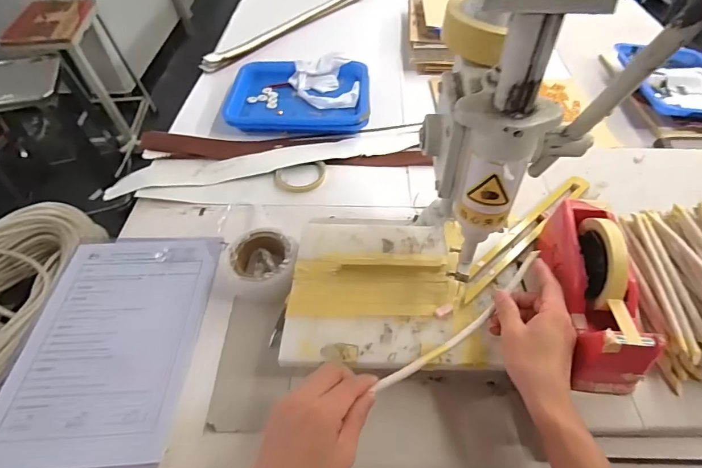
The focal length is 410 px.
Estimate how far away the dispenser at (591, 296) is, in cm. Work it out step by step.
Endpoints: (576, 199), (625, 395)
True size ≈ 22.8 cm
Apparent size = √((625 - 576)² + (395 - 199)²) = 202 px
Depth = focal length × true size / apparent size = 410 × 22.8 / 202 = 46.3 cm
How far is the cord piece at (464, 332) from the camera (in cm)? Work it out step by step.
Endpoints: (372, 393), (538, 253)
True size ≈ 24.5 cm
Apparent size = √((538 - 372)² + (393 - 253)²) = 217 px
Depth = focal length × true size / apparent size = 410 × 24.5 / 217 = 46.3 cm
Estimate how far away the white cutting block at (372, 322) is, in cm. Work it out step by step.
Endpoints: (296, 259), (512, 275)
True size ≈ 28.0 cm
Apparent size = √((512 - 296)² + (275 - 259)²) = 217 px
Depth = focal length × true size / apparent size = 410 × 28.0 / 217 = 52.9 cm
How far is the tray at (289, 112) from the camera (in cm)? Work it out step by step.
Endpoints: (224, 98), (369, 97)
True size ≈ 30.9 cm
Apparent size = √((369 - 224)² + (98 - 97)²) = 145 px
Depth = focal length × true size / apparent size = 410 × 30.9 / 145 = 87.4 cm
